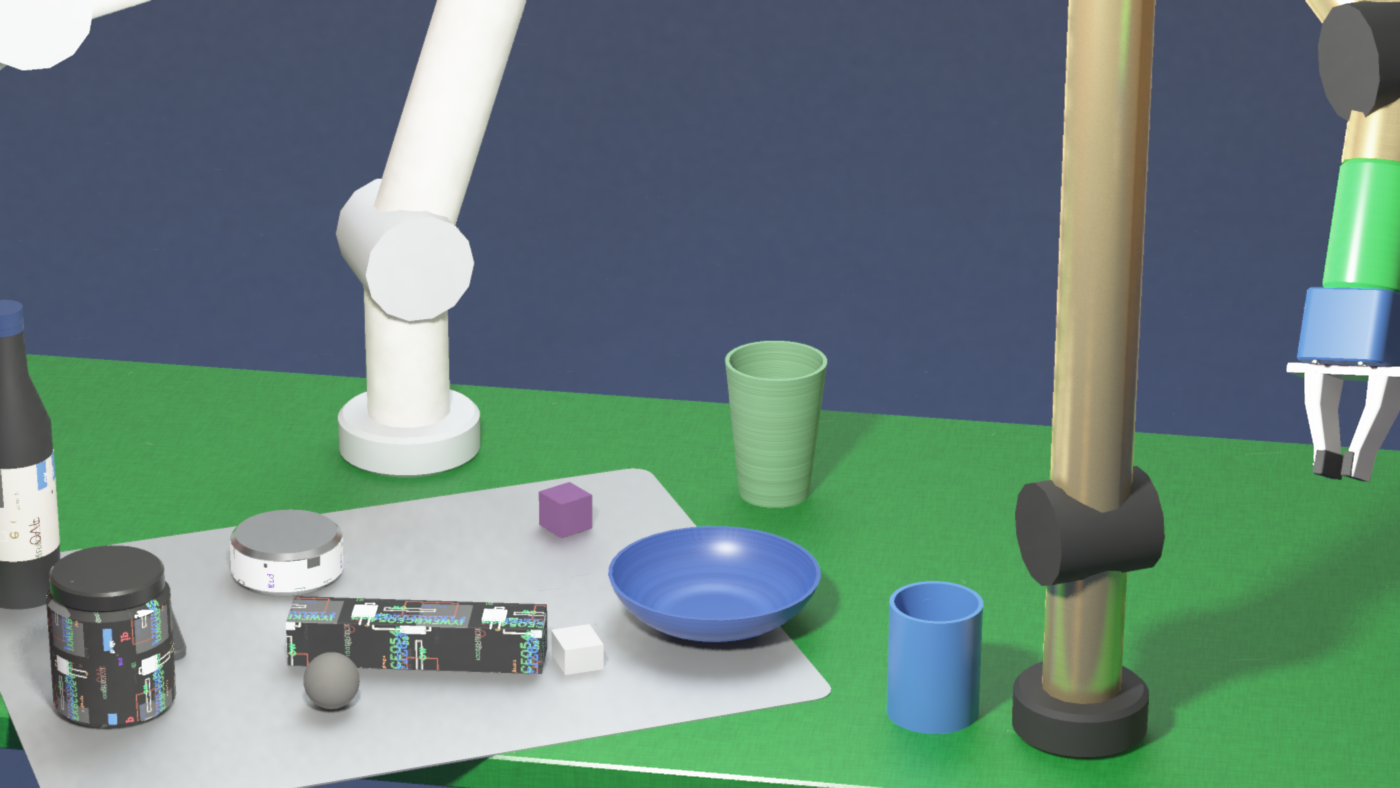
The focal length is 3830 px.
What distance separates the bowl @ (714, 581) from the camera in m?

2.89

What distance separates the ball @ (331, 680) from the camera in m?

2.69

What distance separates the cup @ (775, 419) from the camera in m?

2.99

